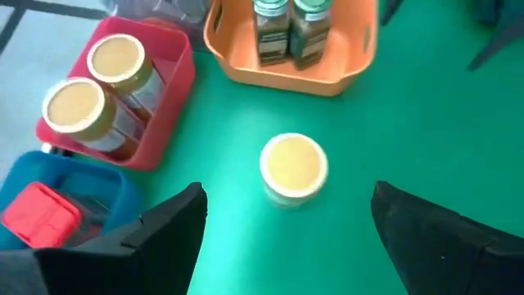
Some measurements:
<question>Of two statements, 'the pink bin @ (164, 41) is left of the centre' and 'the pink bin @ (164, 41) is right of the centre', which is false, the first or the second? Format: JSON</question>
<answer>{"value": "the second"}</answer>
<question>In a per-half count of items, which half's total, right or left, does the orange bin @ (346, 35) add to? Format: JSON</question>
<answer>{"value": "right"}</answer>
